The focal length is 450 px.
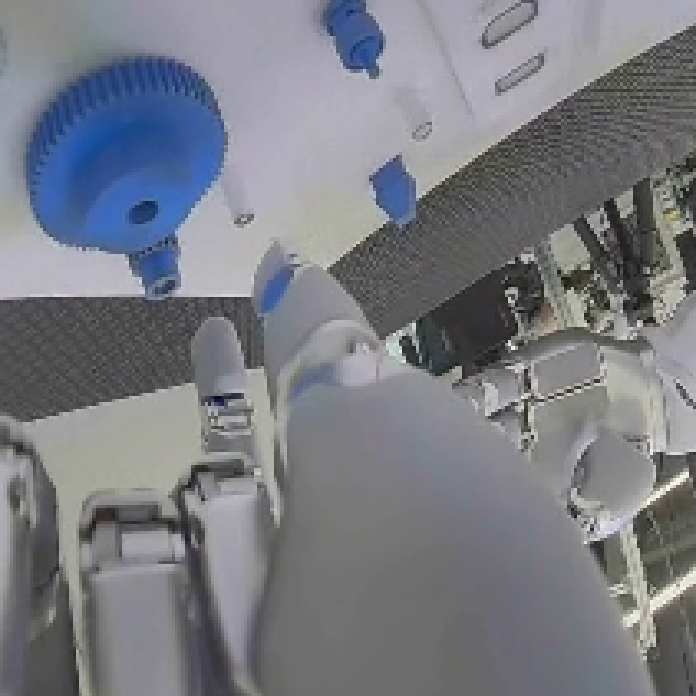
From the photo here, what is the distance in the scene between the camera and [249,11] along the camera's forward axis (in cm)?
11.3

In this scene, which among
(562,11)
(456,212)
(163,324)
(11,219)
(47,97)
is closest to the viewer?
(47,97)

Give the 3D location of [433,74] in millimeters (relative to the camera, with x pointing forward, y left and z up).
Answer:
(178, -36, 93)

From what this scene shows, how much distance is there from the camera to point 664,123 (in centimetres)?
35.9

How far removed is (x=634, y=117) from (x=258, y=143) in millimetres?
323

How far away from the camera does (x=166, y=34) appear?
0.105 meters

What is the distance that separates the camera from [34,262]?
14.9 cm

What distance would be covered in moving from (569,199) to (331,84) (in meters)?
0.408

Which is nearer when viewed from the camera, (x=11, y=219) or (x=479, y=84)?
(x=11, y=219)

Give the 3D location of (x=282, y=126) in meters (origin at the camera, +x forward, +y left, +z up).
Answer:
(0.166, 0.024, 0.069)

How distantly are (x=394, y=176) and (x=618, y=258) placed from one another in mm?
645

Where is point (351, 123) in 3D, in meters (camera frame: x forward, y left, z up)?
(0.185, -0.002, 0.077)

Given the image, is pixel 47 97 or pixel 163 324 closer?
pixel 47 97

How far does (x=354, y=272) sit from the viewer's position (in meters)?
0.370

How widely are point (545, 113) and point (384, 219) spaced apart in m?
0.120

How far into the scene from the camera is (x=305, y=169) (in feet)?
0.658

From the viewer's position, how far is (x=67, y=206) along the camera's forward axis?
4.39 inches

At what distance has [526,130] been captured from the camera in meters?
0.271

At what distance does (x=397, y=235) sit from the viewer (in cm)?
34.6

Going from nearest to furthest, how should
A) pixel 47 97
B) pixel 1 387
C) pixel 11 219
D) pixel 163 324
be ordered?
pixel 47 97
pixel 11 219
pixel 1 387
pixel 163 324

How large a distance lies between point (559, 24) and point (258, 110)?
12.5 centimetres

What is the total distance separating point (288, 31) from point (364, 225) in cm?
16.7

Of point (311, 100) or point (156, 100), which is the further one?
point (311, 100)
